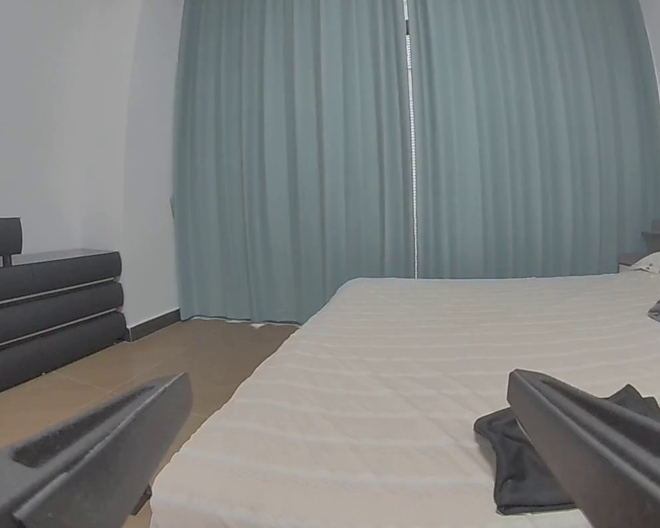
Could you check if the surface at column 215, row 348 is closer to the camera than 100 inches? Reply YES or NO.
YES
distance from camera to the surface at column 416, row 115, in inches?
about 73.7 inches
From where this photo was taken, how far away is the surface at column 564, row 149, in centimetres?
about 171.5 centimetres
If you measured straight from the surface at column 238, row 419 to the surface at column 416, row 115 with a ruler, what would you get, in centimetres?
about 186.1 centimetres
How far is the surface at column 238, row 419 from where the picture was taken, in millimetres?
about 542 millimetres
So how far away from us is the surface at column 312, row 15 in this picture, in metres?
about 1.915 metres
